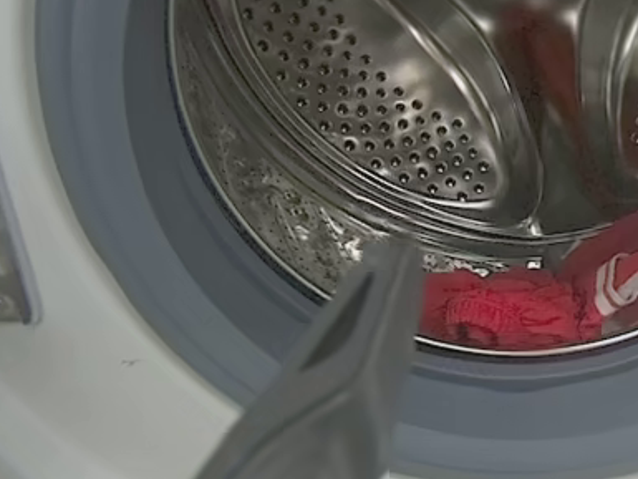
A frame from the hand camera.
Prompt: For this photo, is the spot at x=526, y=7 or the spot at x=494, y=418 closer to the camera? Use a full sentence.
Response: Comparing the spot at x=526, y=7 and the spot at x=494, y=418, the smaller distance from the camera belongs to the spot at x=494, y=418.

Prompt: How far does the camera sit from the spot at x=78, y=82? In centimeters, please. Use a full sentence.
Response: Measured from the camera, the spot at x=78, y=82 is 32.3 centimeters away.

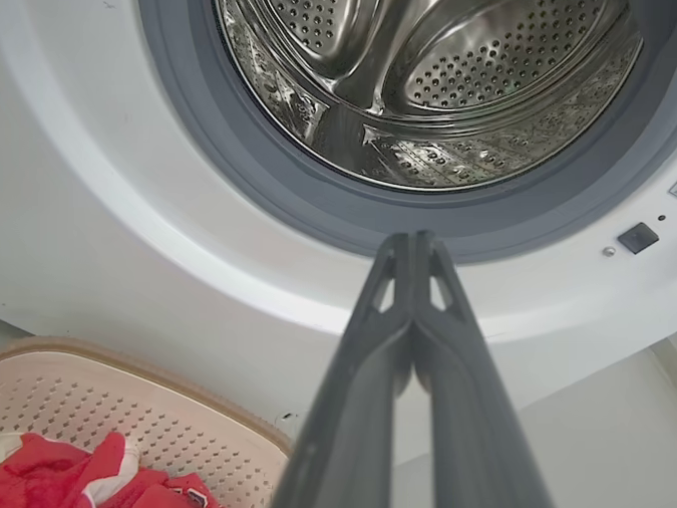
Prompt: For this photo, is the spot at x=185, y=363 or the spot at x=395, y=206 closer to the camera? Use a full sentence.
Response: Comparing the spot at x=185, y=363 and the spot at x=395, y=206, the smaller distance from the camera belongs to the spot at x=395, y=206.

Prompt: How far does the camera sit from the spot at x=124, y=356? In centimeters, please. Use a full sentence.
Response: Measured from the camera, the spot at x=124, y=356 is 44.8 centimeters away.

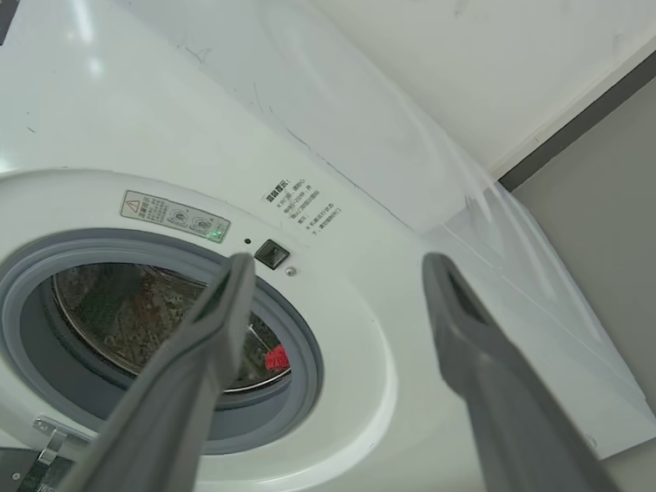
Prompt: For this photo, is the spot at x=260, y=100 or the spot at x=367, y=51 closer to the camera? Use a full sentence.
Response: Comparing the spot at x=260, y=100 and the spot at x=367, y=51, the smaller distance from the camera belongs to the spot at x=260, y=100.

Prompt: How far does the camera sit from the spot at x=350, y=258? In centimeters, please. Use a full sentence.
Response: Measured from the camera, the spot at x=350, y=258 is 33.2 centimeters away.

